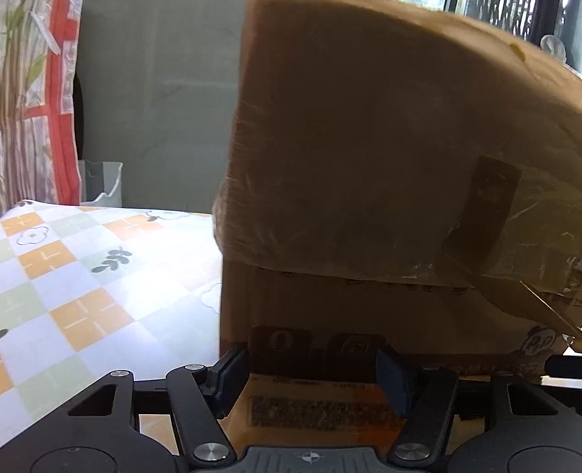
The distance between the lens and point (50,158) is 501 millimetres.
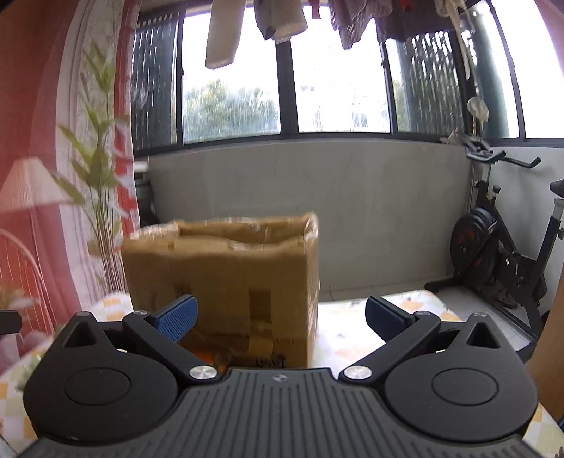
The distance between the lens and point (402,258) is 1709 millimetres.
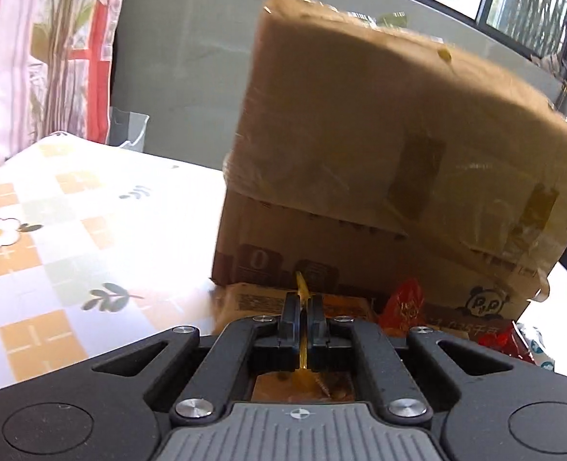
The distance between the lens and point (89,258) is 284 millimetres.
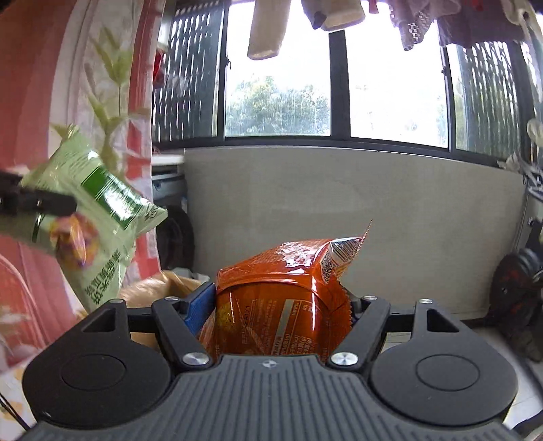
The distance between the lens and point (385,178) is 1258 millimetres.
